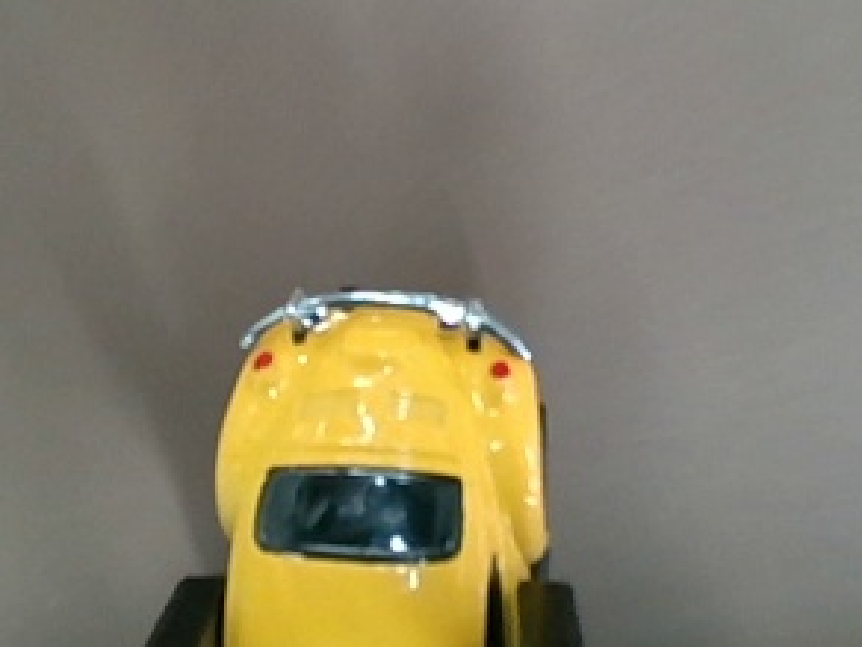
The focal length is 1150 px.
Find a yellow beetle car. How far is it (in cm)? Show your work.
Position in the image: (379, 441)
Edge pixels: (225, 613), (515, 613)
Span in the image = 515 - 225 = 290 px
True span ≈ 3.7 cm
Distance = focal length * true span / span in the image = 1150 * 3.7 / 290 = 14.7 cm
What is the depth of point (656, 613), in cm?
19.5
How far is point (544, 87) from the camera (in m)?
0.179
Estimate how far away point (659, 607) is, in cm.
19.5
